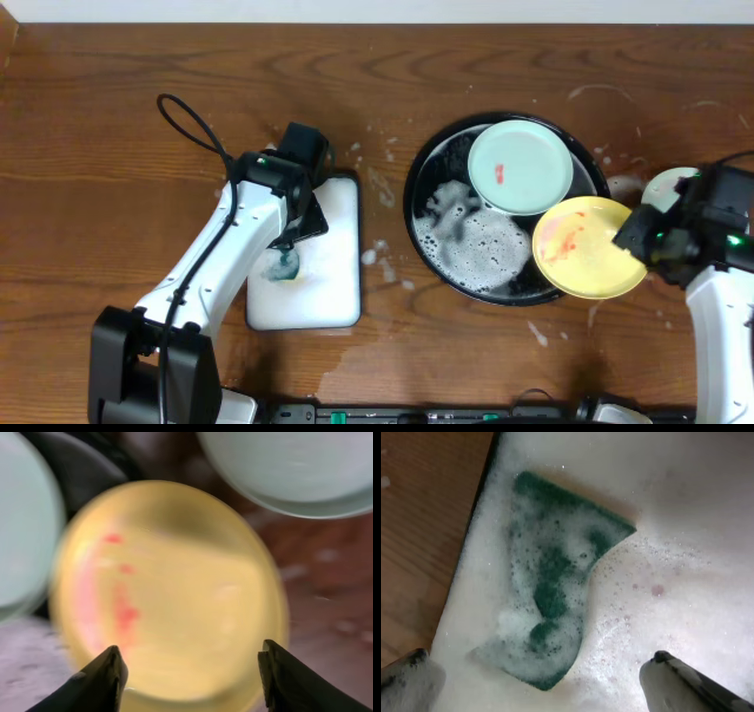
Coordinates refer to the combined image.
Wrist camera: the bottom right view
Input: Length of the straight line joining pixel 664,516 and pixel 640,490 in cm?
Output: 2.0 cm
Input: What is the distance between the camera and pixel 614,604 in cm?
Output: 17.8 cm
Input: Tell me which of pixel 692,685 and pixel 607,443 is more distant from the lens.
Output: Pixel 607,443
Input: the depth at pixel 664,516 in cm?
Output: 16.4 cm
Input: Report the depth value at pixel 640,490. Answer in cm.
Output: 16.2 cm
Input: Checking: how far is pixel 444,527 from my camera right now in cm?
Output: 18.2 cm
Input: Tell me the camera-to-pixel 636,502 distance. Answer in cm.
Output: 16.0 cm
